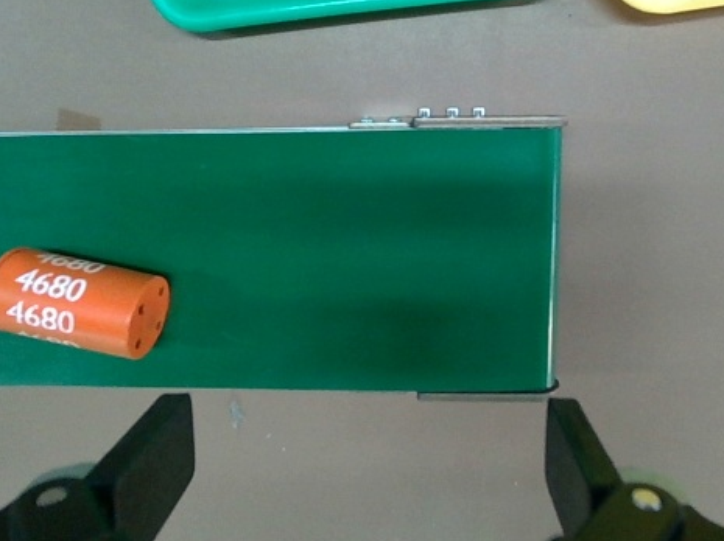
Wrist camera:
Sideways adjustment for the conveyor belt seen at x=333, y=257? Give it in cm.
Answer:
The left/right gap between the gripper fingers and the conveyor belt seen at x=333, y=257 measures 3.2 centimeters to the left.
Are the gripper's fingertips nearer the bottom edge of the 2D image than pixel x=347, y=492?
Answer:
Nope.
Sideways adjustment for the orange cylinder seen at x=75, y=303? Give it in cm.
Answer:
The left/right gap between the gripper fingers and the orange cylinder seen at x=75, y=303 measures 16.1 centimeters to the left.
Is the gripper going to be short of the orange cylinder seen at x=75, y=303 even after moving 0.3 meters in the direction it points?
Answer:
nope
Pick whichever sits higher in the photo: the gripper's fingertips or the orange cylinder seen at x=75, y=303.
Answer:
The orange cylinder seen at x=75, y=303 is higher in the photo.
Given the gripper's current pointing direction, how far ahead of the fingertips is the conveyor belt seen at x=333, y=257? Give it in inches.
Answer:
The approach depth from the fingertips to the conveyor belt seen at x=333, y=257 is about 6.6 inches.
